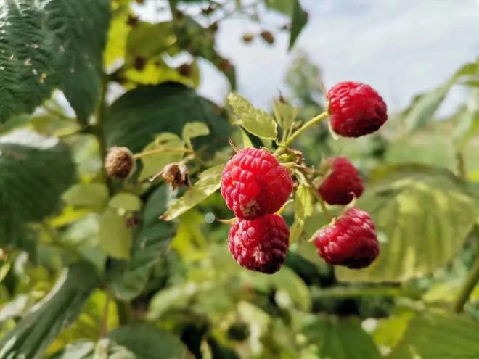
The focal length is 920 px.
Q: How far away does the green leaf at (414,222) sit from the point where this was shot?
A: 369 mm
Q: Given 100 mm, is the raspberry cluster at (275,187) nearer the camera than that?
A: No
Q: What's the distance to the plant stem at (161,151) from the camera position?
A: 302 mm
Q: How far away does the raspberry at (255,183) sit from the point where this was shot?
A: 238 mm
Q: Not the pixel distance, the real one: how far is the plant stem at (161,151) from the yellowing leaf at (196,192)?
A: 41 mm
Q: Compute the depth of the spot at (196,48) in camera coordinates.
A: 364 mm
